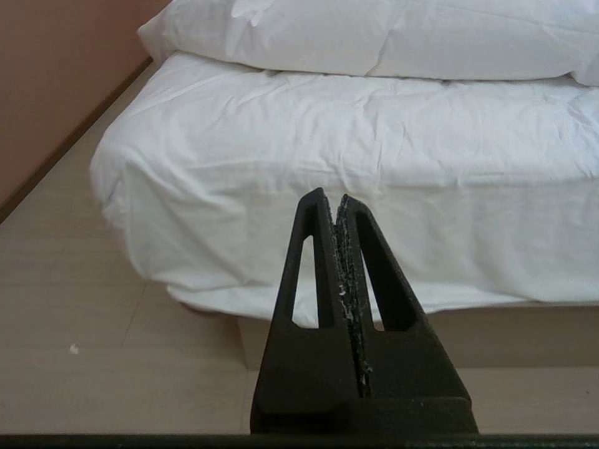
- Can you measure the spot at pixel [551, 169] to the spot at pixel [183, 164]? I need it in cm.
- Around 47.7 cm.
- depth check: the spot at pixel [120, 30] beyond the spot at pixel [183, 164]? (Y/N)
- Y.
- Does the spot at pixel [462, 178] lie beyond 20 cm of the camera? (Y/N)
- Y.
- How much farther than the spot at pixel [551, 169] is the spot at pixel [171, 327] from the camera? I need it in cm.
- The spot at pixel [171, 327] is farther by 46.4 cm.
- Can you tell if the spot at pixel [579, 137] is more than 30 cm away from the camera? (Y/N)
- Y.
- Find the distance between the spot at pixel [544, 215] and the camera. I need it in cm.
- Depth: 53.2 cm.
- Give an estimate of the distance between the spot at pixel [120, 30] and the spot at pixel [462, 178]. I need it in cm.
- About 218.9 cm.
